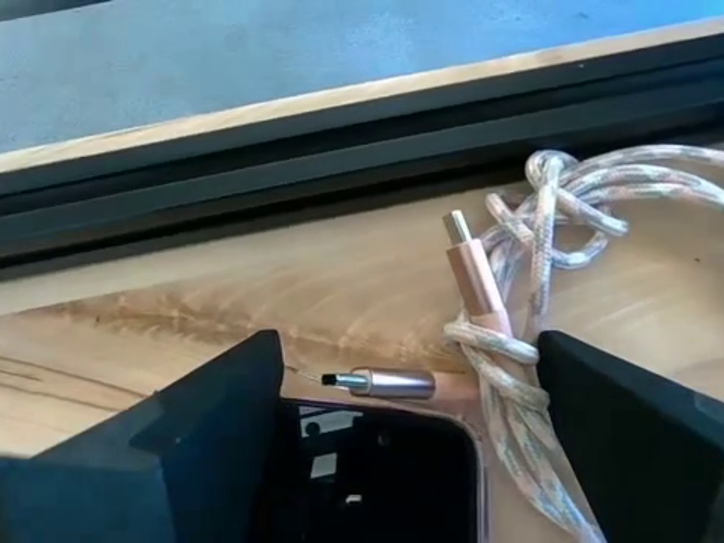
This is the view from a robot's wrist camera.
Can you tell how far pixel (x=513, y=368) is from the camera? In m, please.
about 0.105 m
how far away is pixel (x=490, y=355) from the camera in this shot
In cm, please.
about 10.5 cm
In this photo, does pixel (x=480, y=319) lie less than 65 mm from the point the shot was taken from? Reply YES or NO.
NO
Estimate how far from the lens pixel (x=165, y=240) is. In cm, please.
about 12.8 cm
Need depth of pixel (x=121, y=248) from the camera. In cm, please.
about 12.9 cm
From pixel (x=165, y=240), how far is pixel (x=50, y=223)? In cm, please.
about 2.6 cm
